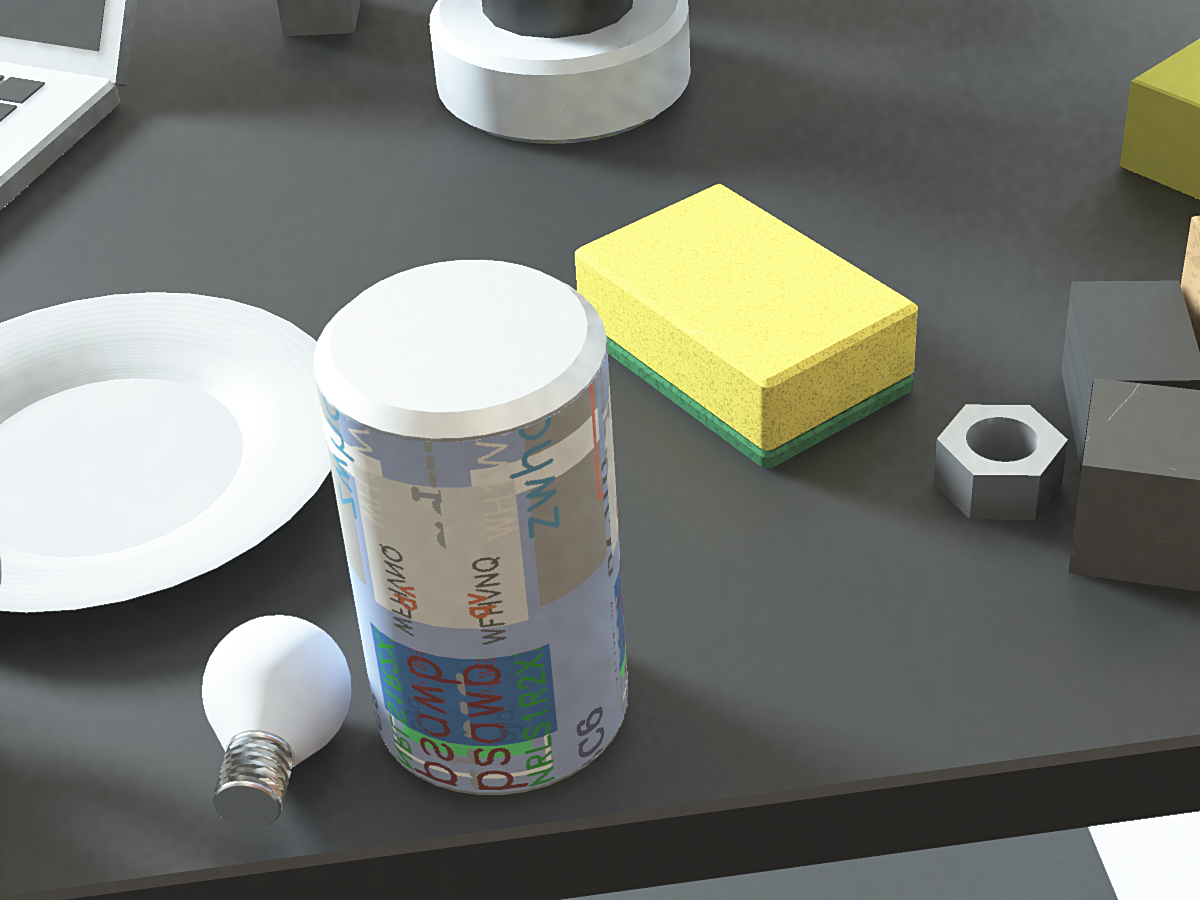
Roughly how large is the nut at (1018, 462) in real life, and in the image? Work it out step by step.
Real size ≈ 3.6 cm
Edges: (935, 462), (1064, 462)
Size in pixels = 1064 − 935 = 129 px
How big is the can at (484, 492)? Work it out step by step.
Real size ≈ 13.3 cm
Edges: (443, 262), (537, 788)
Size in pixels = √((537 − 443)² + (788 − 262)²) = 534 px
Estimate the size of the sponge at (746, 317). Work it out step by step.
Real size ≈ 10.0 cm
Edges: (625, 227), (873, 411)
Size in pixels = √((873 − 625)² + (411 − 227)²) = 309 px
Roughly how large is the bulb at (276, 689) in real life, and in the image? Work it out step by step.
Real size ≈ 4.5 cm
Edges: (219, 772), (319, 628)
Size in pixels = √((319 − 219)² + (772 − 628)²) = 175 px
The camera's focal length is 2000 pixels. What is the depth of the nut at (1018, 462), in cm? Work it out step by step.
Distance = focal length × real size / size in pixels = 2000 × 3.6 / 129 = 55.8 cm
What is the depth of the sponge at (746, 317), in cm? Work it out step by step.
Distance = focal length × real size / size in pixels = 2000 × 10.0 / 309 = 64.7 cm
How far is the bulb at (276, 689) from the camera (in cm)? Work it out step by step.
Distance = focal length × real size / size in pixels = 2000 × 4.5 / 175 = 51.4 cm
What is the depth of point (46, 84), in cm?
77.9
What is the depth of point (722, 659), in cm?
53.4
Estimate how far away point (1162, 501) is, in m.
0.529
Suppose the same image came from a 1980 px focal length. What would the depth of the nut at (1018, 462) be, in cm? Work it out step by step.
Distance = focal length × real size / size in pixels = 1980 × 3.6 / 129 = 55.3 cm
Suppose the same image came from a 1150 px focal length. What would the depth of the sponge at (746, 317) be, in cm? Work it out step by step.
Distance = focal length × real size / size in pixels = 1150 × 10.0 / 309 = 37.2 cm
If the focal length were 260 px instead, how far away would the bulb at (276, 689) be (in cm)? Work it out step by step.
Distance = focal length × real size / size in pixels = 260 × 4.5 / 175 = 6.7 cm
